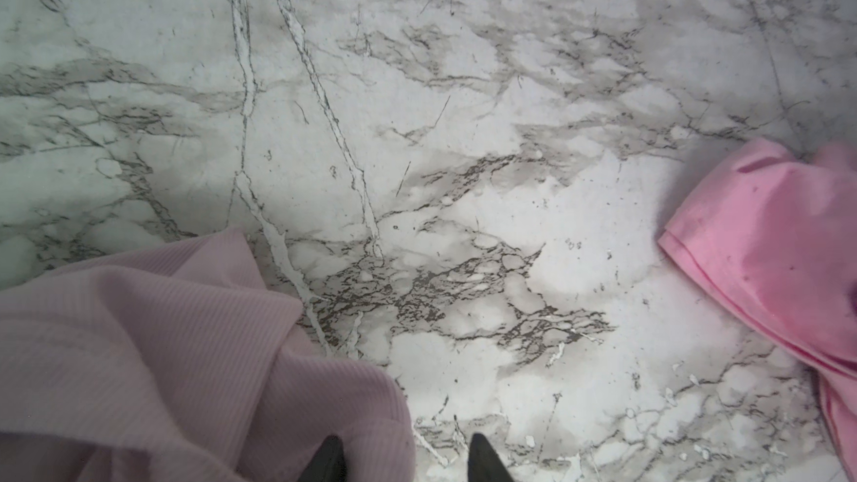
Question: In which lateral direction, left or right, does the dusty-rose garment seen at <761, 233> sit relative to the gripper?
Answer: right

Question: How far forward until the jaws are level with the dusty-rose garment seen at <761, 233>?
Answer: 0.102 m

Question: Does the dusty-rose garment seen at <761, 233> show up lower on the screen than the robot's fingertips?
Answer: no

